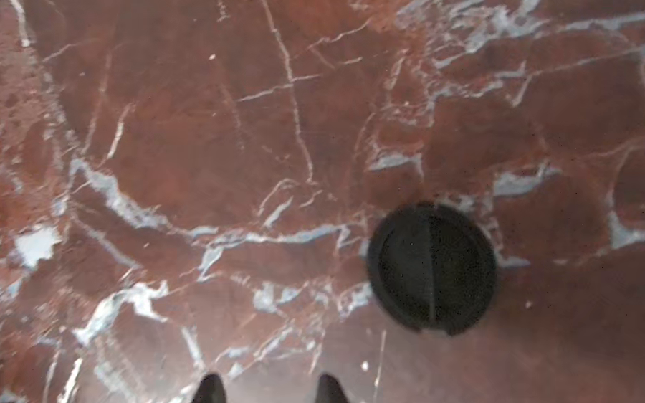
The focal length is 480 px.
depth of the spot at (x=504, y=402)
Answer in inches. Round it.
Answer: About 6 inches from the camera.
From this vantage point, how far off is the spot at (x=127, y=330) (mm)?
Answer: 178 millimetres from the camera.
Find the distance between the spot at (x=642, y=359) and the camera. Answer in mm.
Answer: The depth is 146 millimetres.
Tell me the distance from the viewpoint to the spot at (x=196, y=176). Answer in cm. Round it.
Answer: Somewhere near 17 centimetres.
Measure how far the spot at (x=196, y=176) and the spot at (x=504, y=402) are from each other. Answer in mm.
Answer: It's about 114 millimetres.
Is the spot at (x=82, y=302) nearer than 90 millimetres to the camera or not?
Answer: no
